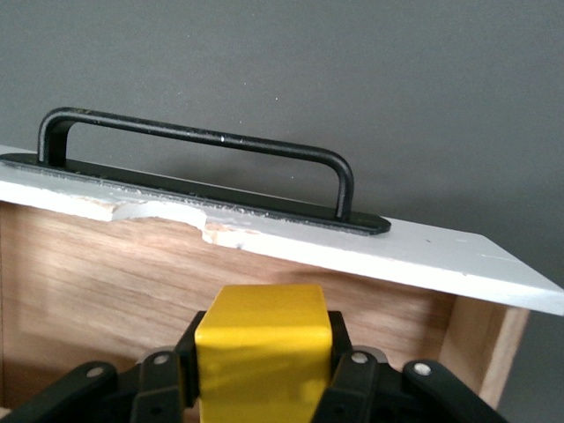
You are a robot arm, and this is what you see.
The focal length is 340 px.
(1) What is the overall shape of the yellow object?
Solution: Block-like, with flat faces
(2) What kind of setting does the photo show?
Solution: It shows an open wooden drawer with a white front against a plain grey background.
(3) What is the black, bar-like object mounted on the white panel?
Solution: A pull handle
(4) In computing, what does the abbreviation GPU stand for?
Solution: Graphics processing unit
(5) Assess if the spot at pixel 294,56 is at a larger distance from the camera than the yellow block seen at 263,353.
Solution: Yes
